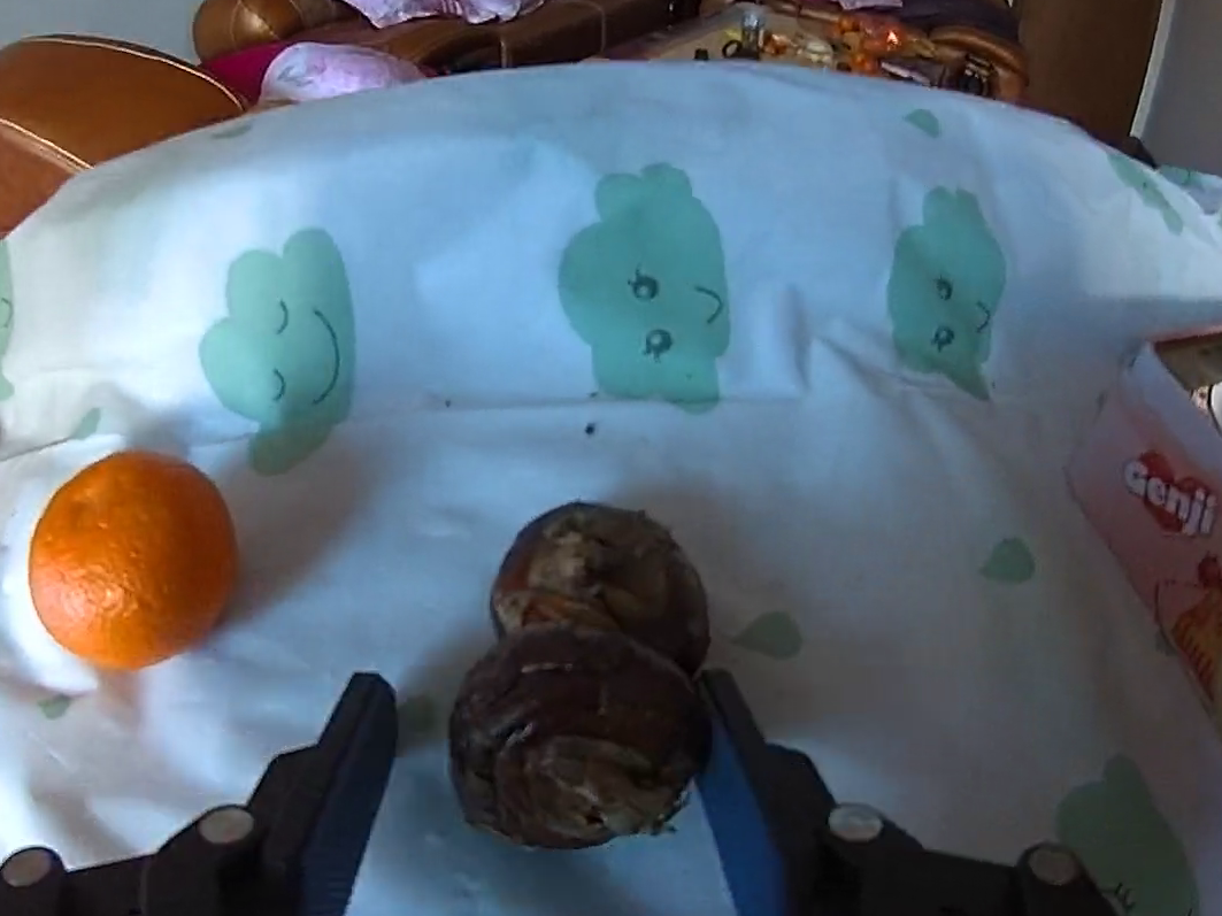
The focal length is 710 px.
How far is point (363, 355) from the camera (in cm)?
17.4
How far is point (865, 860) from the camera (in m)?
0.065
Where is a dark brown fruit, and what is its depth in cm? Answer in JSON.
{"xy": [576, 731], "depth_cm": 9.2}
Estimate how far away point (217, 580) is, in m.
0.131
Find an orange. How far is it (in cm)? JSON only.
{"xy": [136, 544], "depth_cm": 11.8}
